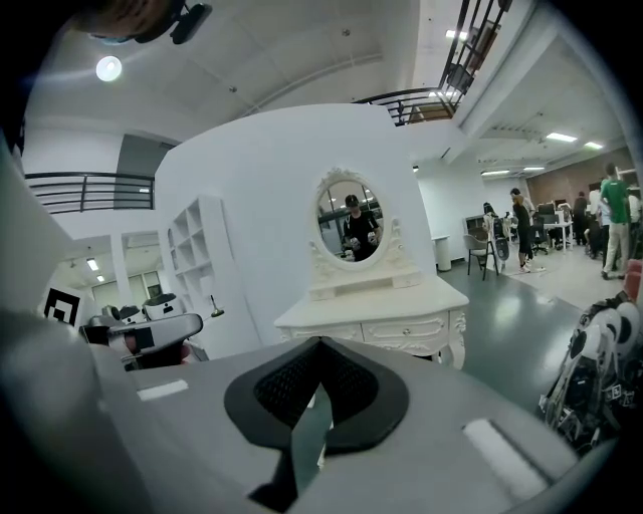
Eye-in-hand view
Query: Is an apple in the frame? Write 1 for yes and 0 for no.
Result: 0
